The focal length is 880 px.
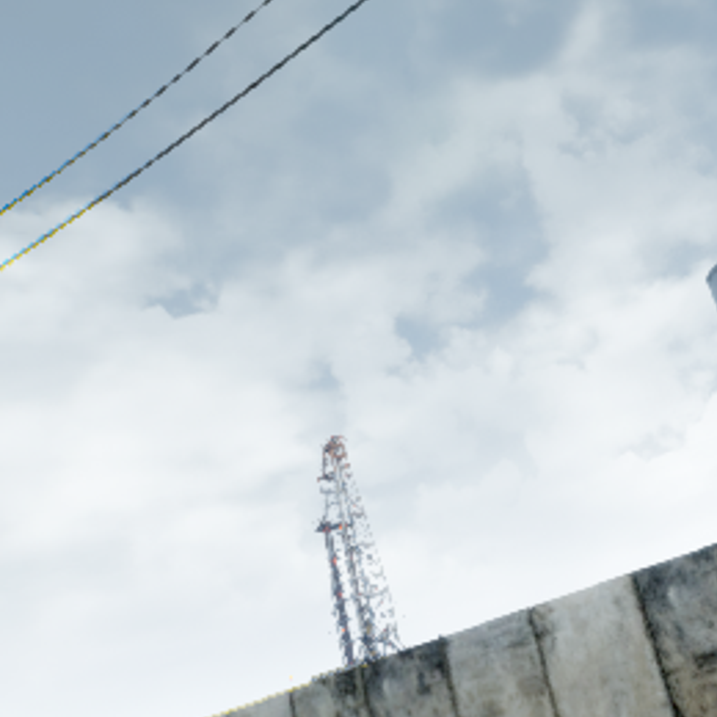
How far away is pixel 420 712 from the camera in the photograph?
9.57 metres

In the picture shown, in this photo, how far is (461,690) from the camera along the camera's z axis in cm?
920

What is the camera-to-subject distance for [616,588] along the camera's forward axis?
7966 mm

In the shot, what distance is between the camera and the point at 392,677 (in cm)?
992

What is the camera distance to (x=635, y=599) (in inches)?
308

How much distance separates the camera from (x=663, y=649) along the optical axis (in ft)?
24.8

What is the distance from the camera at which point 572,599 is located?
8.32 meters

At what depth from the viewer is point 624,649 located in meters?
7.86

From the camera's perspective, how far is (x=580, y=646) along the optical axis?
8206mm
